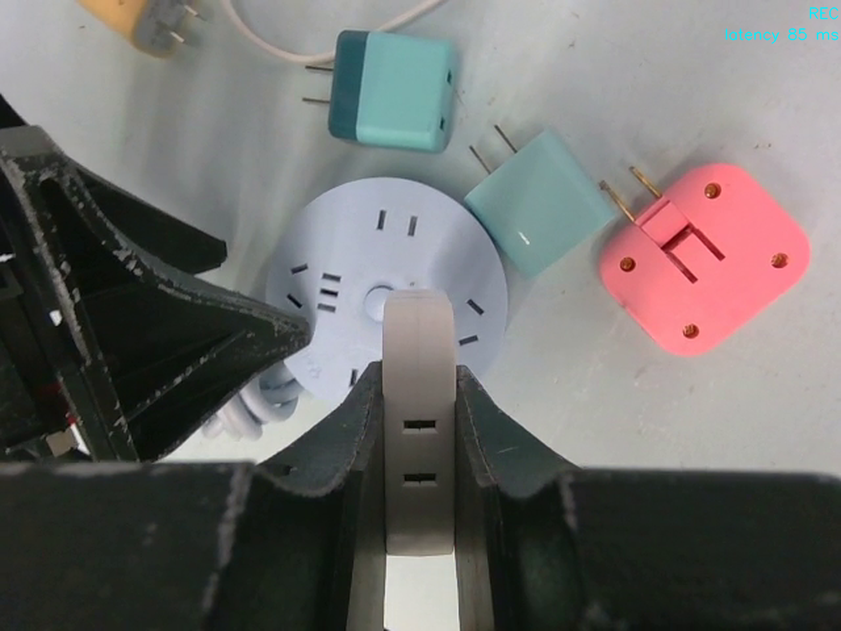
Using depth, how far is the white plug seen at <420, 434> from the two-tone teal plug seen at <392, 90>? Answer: The white plug seen at <420, 434> and the two-tone teal plug seen at <392, 90> are 14.0 cm apart.
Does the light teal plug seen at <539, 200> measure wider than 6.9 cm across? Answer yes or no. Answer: no
